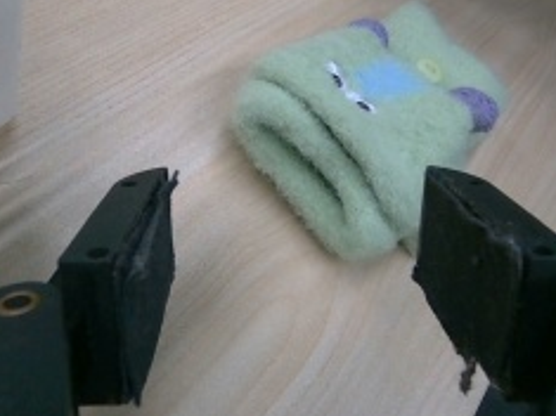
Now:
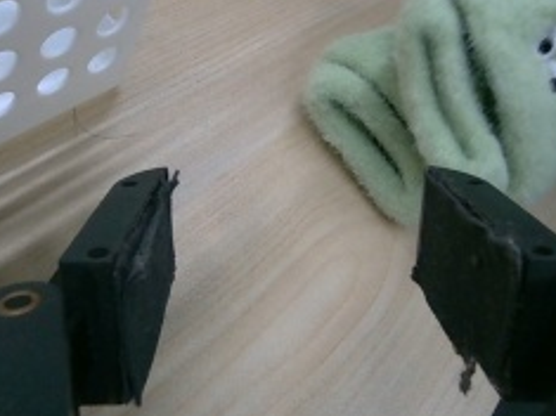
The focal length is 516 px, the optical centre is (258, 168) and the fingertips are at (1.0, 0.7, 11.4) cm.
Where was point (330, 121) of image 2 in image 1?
[260, 147]
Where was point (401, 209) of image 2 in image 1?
[341, 243]
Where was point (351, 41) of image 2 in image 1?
[280, 54]
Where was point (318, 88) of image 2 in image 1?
[243, 111]
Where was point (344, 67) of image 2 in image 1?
[272, 84]
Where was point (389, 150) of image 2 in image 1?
[327, 176]
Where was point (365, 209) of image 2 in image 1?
[304, 243]
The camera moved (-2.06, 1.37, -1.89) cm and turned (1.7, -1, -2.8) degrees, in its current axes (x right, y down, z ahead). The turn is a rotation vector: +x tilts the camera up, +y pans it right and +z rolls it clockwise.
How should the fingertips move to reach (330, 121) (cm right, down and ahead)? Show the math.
Same point in image 1: (260, 147)
Lens distortion: small
With the camera's turn undone = (260, 147) rotated by (-1.7, 1, 2.8) degrees = (270, 163)
Disparity in x = 270 - 330 = -60 px
Pixels from centre = 270 - 258 = 12 px
Depth = (focal length * move right - pixels from centre * move ahead) / disparity = (516 * (-2.06) - 12 * (-1.89)) / (-60) = (-1062.96 - (-22.68)) / (-60) = -1040.28 / (-60) = 17.3 cm
Right of the camera = (x - centre x) * depth / focal length = (330 - 258) * 17.3 / 516 = 2.4 cm
Down from the camera = (y - centre y) * depth / focal length = (121 - 168) * 17.3 / 516 = -1.6 cm
Offset = (right, down, depth) - fingertips = (2.4, -1.6, 17.3) - (1.0, 0.7, 11.4) = (1.4, -2.3, 5.9) cm
Would closing now pinch that exact spot? no
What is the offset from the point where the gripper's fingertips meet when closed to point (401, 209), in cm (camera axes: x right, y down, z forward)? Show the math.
Same point in image 1: (341, 243)
Lens distortion: small
With the camera's turn undone = (341, 243) rotated by (-1.7, 1, 2.8) degrees = (347, 263)
Disparity in x = 347 - 401 = -54 px
Pixels from centre = 347 - 258 = 89 px
Depth = (focal length * move right - pixels from centre * move ahead) / disparity = (516 * (-2.06) - 89 * (-1.89)) / (-54) = (-1062.96 - (-168.21)) / (-54) = -894.75 / (-54) = 16.6 cm
Right of the camera = (x - centre x) * depth / focal length = (401 - 258) * 16.6 / 516 = 4.6 cm
Down from the camera = (y - centre y) * depth / focal length = (209 - 168) * 16.6 / 516 = 1.3 cm
Offset = (right, down, depth) - fingertips = (4.6, 1.3, 16.6) - (1.0, 0.7, 11.4) = (3.6, 0.6, 5.2) cm
Would closing now pinch that exact spot? no
